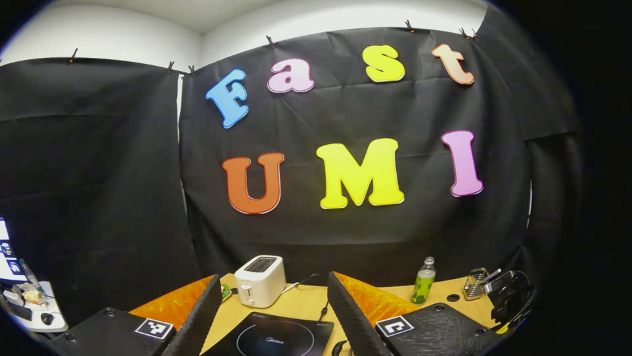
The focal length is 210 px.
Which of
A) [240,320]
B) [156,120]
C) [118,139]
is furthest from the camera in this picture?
[156,120]

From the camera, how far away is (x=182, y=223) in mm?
916

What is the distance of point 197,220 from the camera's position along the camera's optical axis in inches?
36.87

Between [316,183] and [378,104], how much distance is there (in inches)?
17.65

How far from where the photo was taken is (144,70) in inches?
29.69

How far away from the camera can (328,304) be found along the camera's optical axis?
24.01 inches

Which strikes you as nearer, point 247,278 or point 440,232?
point 247,278

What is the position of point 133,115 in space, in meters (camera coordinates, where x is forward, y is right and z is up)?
(0.724, -0.898, 0.387)

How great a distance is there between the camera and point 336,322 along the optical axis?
1.666 feet

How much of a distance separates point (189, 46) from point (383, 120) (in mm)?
1732

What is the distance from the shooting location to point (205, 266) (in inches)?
36.29

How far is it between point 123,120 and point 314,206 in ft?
3.439

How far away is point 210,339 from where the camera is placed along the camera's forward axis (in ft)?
1.156

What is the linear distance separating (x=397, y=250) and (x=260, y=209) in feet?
2.045

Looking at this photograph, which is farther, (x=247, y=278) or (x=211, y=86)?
(x=211, y=86)

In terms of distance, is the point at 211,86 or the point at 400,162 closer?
the point at 400,162

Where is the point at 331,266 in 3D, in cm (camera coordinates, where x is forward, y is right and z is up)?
(81.4, 7.8, -41.5)

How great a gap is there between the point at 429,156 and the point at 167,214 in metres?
1.239

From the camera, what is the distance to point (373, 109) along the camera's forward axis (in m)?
0.798

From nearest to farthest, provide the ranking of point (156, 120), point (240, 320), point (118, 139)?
point (240, 320)
point (118, 139)
point (156, 120)

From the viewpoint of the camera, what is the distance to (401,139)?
2.564 feet

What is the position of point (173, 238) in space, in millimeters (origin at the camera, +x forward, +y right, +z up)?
(847, -715, -351)

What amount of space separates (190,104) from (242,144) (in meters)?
0.483
